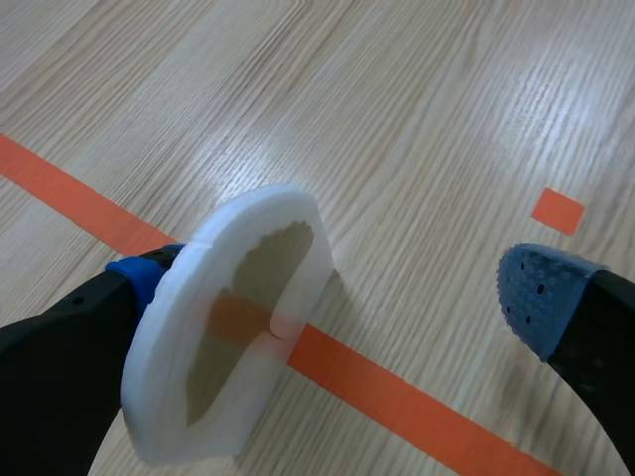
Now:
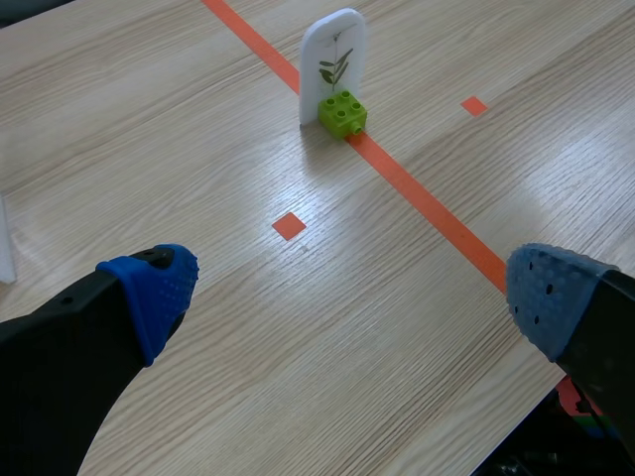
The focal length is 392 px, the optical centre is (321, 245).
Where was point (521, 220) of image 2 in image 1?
out of view
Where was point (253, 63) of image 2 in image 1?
hidden
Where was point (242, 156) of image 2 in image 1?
out of view
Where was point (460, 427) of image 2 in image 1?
out of view
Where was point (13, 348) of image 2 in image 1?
on the gripper
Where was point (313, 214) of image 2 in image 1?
out of view
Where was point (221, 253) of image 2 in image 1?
out of view
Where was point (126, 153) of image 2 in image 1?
out of view
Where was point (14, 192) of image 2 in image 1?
out of view
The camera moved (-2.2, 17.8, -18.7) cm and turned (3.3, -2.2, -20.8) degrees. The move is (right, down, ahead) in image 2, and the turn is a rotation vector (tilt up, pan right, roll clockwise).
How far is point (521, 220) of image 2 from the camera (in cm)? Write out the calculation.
Same point in image 1: out of view, so can't triangulate
Estimated depth ≈ 30.6 cm
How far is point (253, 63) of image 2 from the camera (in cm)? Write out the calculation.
Same point in image 1: hidden, so can't triangulate
Estimated depth ≈ 37.7 cm
